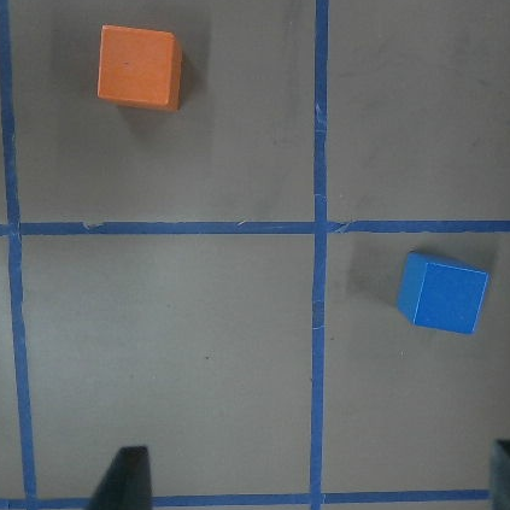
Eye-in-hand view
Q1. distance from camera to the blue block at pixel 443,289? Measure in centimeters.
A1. roughly 41.8 cm

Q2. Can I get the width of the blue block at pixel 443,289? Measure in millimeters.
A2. roughly 64 mm

